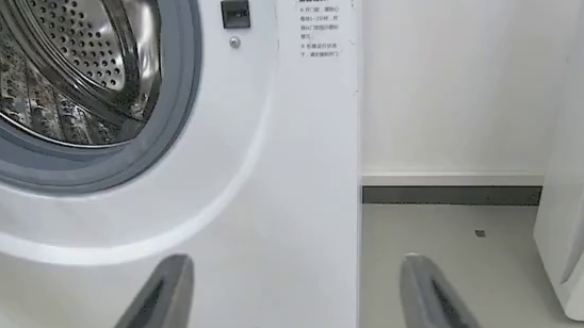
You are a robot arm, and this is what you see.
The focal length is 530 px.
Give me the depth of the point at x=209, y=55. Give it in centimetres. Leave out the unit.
46.0
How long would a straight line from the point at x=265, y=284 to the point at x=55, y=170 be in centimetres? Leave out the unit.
24.6
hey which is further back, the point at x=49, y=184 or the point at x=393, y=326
point at x=393, y=326
